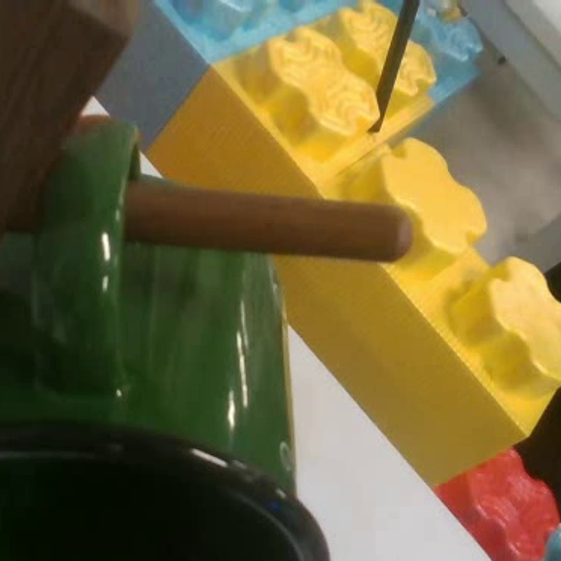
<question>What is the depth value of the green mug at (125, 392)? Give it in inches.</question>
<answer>Looks like 5.5 in.</answer>
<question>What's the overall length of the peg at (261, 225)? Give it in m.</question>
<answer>Around 0.043 m, longest side.</answer>
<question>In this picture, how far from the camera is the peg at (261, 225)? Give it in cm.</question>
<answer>Close to 13.6 cm.</answer>
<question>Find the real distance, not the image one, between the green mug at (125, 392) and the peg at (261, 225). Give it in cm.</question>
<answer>roughly 3.3 cm</answer>
